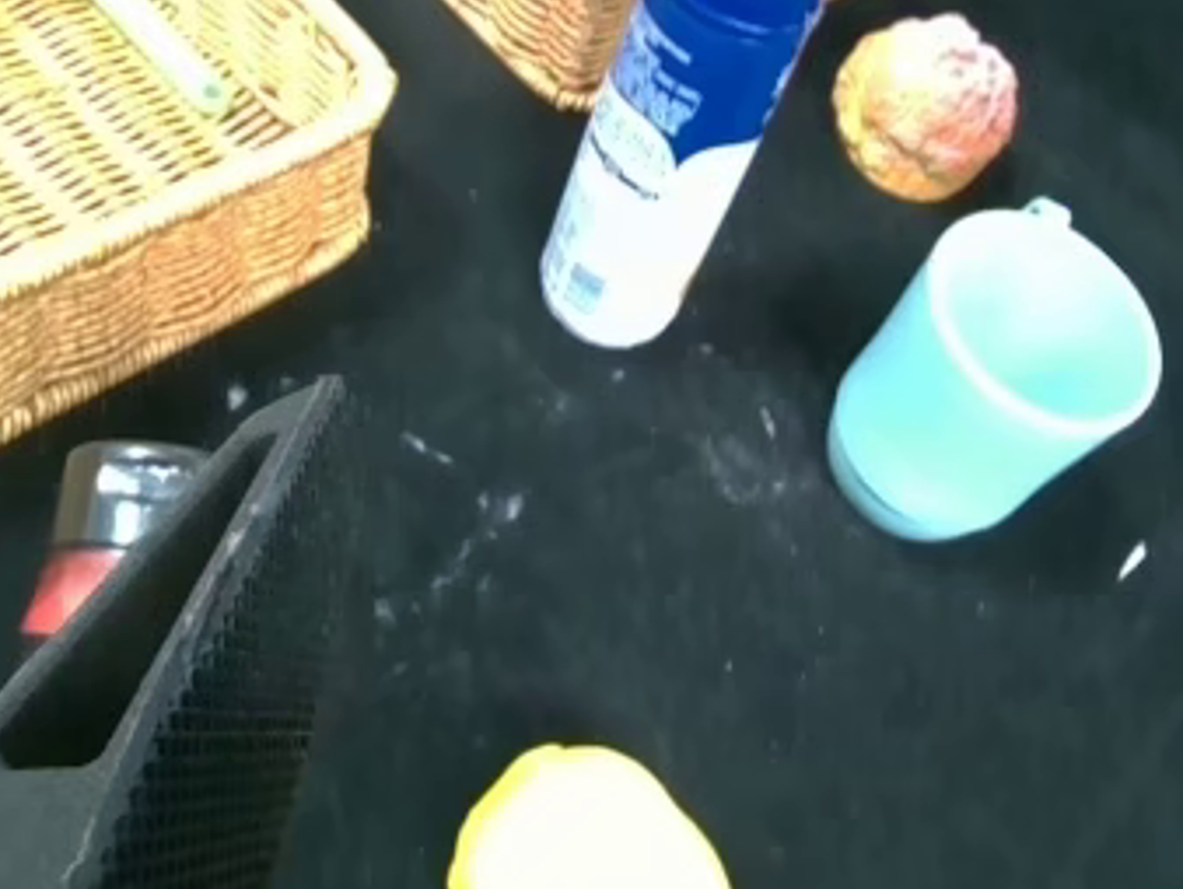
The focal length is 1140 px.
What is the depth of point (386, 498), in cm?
34.5
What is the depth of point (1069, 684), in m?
0.387
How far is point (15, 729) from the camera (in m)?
0.077
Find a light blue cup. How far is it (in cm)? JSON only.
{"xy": [974, 453], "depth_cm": 34.7}
